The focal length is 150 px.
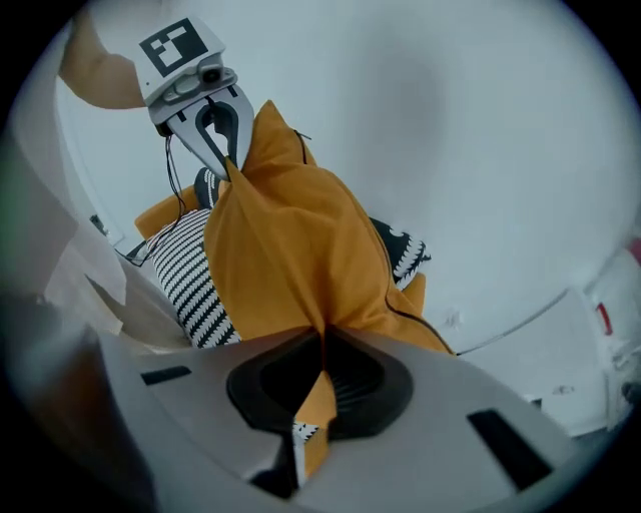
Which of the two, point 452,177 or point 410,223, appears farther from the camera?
point 410,223

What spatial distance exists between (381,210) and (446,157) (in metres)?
0.25

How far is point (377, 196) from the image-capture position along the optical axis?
0.46 metres

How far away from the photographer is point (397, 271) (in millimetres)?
471

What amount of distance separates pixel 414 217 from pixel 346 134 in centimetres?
33.0

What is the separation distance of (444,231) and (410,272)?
166 mm

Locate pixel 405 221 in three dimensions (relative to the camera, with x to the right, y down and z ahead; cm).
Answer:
(26.5, -10.2, 45.2)

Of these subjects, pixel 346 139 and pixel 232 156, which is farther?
pixel 346 139

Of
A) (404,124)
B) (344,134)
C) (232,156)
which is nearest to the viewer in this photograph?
(232,156)

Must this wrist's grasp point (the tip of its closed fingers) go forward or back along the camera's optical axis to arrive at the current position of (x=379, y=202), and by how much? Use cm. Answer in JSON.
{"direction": "forward", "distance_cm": 36.0}

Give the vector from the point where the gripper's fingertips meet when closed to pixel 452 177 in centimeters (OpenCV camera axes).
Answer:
(34.1, -24.9, 19.2)

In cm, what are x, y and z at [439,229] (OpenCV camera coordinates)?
(35.7, -7.3, 39.9)

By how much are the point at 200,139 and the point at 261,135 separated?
0.240ft

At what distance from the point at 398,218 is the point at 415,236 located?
0.08 metres

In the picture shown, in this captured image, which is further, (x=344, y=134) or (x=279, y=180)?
(x=344, y=134)

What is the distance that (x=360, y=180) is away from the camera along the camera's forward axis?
0.46 m

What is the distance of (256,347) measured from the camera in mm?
68

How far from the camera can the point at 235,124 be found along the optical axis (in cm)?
12.8

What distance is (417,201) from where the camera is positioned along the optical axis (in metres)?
0.40

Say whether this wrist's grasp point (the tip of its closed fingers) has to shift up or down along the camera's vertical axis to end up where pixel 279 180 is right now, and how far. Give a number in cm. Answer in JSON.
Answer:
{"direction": "up", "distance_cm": 13.0}

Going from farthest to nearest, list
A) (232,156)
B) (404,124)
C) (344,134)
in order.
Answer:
(344,134) > (404,124) > (232,156)

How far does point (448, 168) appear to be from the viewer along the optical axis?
0.29 m

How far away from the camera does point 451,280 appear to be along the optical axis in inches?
17.98

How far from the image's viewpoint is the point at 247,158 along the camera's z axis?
0.16 meters

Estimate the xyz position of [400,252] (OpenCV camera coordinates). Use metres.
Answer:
(0.244, -0.001, 0.451)

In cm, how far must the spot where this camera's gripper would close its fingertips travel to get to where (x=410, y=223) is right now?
46.9

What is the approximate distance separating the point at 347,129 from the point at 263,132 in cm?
34.0
